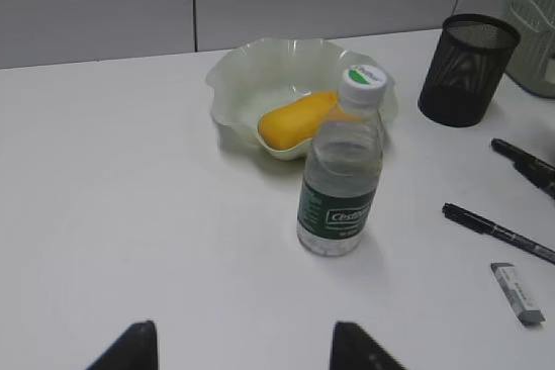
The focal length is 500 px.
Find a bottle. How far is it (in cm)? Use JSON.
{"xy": [341, 172], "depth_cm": 38.0}
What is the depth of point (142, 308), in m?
0.409
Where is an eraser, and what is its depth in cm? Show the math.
Location: (518, 294)
Edges: (499, 262), (536, 326)
Size in the image = √((536 − 499)² + (326 − 262)²) = 74 px
Actual size ≈ 6.0 cm
Distance from the camera = focal length × actual size / size in the image = 500 × 6.0 / 74 = 40.5 cm
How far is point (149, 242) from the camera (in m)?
0.458
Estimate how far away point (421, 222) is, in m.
0.481
